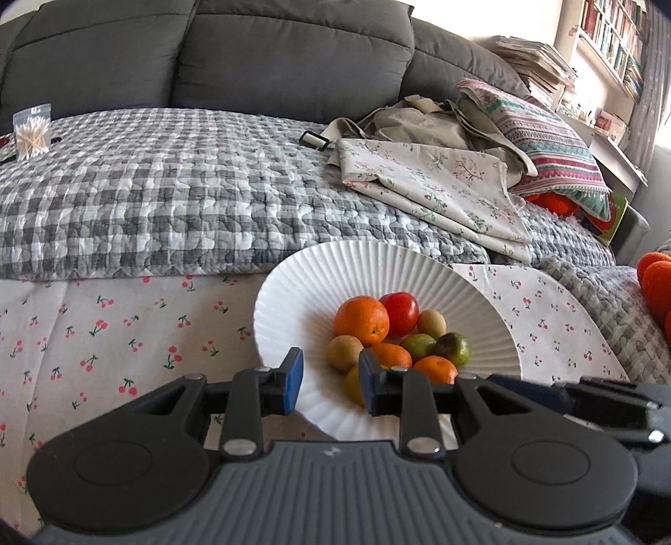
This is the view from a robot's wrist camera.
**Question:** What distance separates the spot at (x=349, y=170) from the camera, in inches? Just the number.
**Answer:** 14.1

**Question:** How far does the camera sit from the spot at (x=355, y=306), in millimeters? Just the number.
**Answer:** 230

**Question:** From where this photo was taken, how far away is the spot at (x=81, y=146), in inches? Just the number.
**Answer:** 12.5

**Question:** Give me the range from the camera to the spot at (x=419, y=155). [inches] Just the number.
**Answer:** 19.4

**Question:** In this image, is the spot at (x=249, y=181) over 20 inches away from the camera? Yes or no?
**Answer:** no

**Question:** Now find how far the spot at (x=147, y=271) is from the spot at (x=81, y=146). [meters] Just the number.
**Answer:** 0.289

